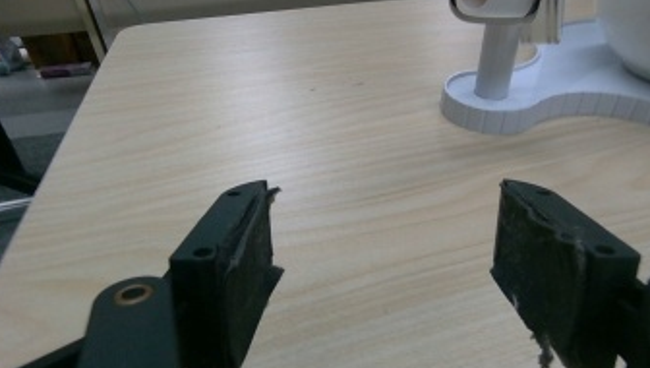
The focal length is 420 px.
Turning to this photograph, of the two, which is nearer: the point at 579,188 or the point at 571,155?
the point at 579,188

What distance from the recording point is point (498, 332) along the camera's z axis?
13.9cm

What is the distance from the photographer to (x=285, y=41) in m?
0.37

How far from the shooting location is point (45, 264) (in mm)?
169

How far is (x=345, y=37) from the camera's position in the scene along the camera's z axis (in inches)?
14.79

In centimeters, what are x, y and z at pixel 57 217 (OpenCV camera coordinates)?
(-11.8, 1.5, 19.2)

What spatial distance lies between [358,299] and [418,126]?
0.433 feet

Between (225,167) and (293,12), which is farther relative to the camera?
(293,12)

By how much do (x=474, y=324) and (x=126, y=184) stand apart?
0.17 metres

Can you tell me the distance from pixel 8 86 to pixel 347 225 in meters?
2.48

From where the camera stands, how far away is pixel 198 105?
274mm

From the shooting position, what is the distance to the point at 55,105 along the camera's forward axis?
6.294ft

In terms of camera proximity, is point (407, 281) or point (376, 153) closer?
point (407, 281)

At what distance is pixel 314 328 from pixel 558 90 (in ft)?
0.69

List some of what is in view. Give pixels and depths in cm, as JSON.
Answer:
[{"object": "post", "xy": [496, 59], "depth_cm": 23.5}]

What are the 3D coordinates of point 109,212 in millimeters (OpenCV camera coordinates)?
(-96, 13, 193)

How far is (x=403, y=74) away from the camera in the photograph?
1.014 ft

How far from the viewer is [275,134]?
0.800 feet
